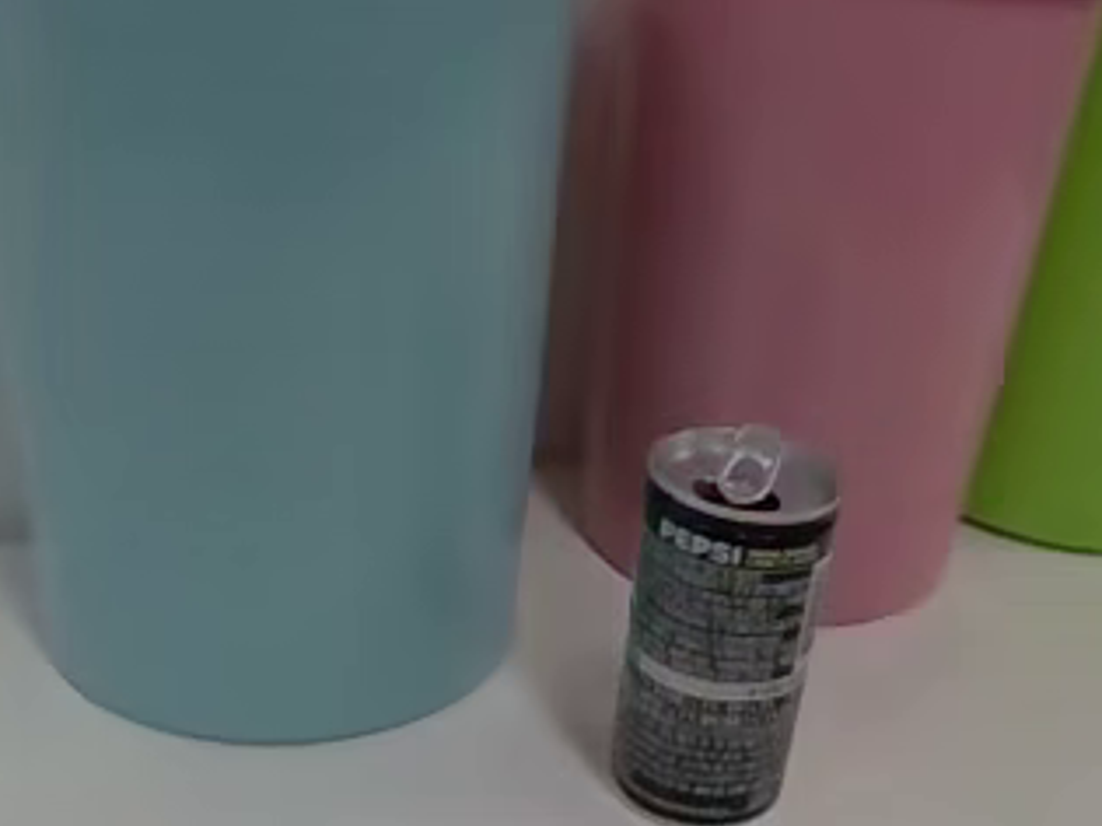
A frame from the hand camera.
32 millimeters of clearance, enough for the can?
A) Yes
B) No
B
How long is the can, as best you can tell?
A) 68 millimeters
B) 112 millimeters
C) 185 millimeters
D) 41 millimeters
B
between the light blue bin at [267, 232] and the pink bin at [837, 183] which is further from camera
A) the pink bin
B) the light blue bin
A
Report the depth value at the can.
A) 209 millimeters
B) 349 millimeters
B
